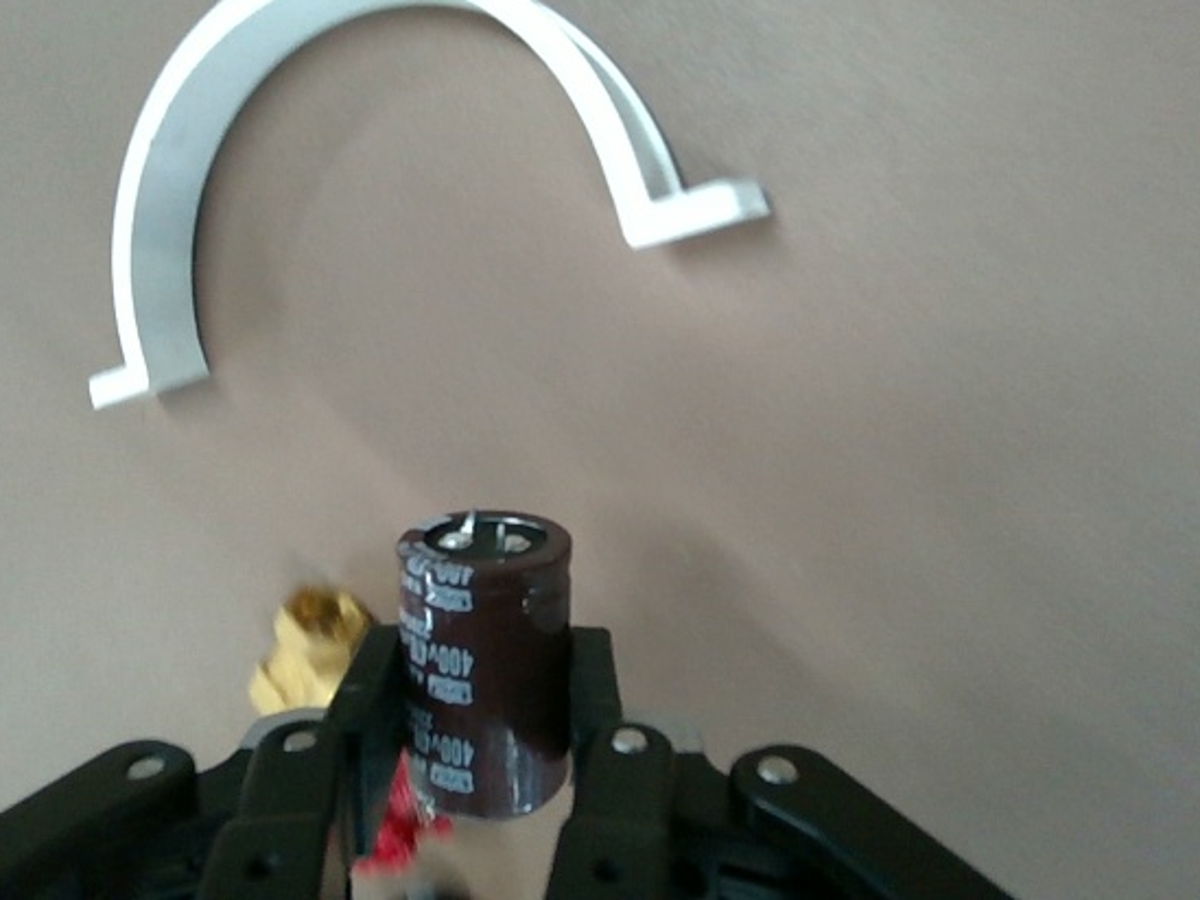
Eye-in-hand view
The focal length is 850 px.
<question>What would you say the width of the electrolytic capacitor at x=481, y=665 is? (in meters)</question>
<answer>0.027</answer>
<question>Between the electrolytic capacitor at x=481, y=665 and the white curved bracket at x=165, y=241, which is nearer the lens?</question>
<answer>electrolytic capacitor</answer>
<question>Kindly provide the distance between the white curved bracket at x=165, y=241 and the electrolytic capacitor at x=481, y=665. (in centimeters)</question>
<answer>17.6</answer>
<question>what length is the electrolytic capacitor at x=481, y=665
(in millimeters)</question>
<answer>50</answer>
